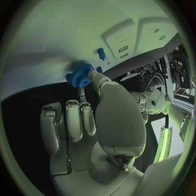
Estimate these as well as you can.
(1) Estimate the camera's range to the small blue peg at (x=101, y=52). (in millimeters)
Solution: 96 millimeters
(2) Which of the spot at pixel (x=79, y=53) and the spot at pixel (x=98, y=62) is at the greater distance from the camera?
Solution: The spot at pixel (x=98, y=62)
(3) Depth-wise, the spot at pixel (x=110, y=47) or the spot at pixel (x=103, y=37): which comes first?
Solution: The spot at pixel (x=103, y=37)
(4) Please compute the straight-line distance between the small blue peg at (x=101, y=52) and the spot at pixel (x=77, y=57). (in millimeters)
Solution: 47 millimeters
(5) Can you measure the spot at pixel (x=58, y=57) to the spot at pixel (x=121, y=58) in millimeters?
Solution: 168 millimeters
(6) Of the spot at pixel (x=77, y=57) and the spot at pixel (x=121, y=58), which lies nearer to the camera?
Solution: The spot at pixel (x=77, y=57)
(7) Depth to the spot at pixel (x=58, y=57), please. (in millimeters)
Solution: 68 millimeters
(8) Tell me how far it is between the spot at pixel (x=98, y=62) and the spot at pixel (x=110, y=47). (in millimeters)
Solution: 64 millimeters
